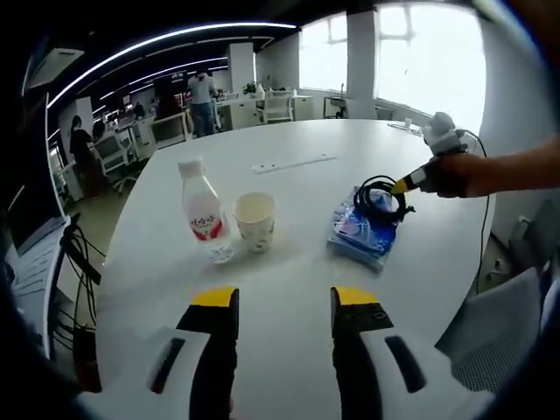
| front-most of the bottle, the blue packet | The bottle |
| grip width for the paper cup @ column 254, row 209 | 0.052 metres |
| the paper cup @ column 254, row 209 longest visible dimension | 0.096 metres |
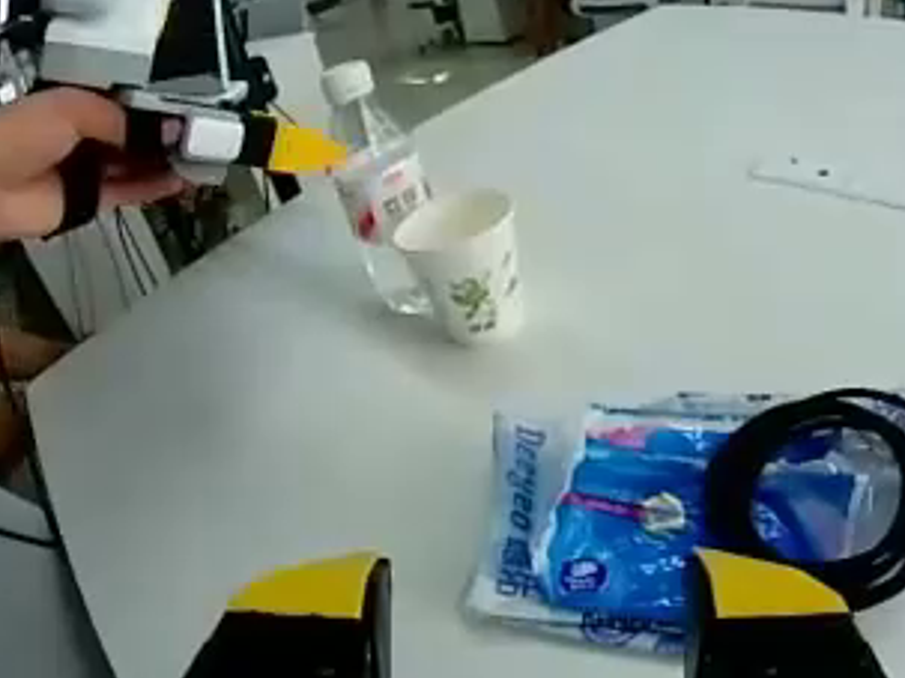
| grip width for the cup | 0.057 metres |
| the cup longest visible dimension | 0.096 metres |
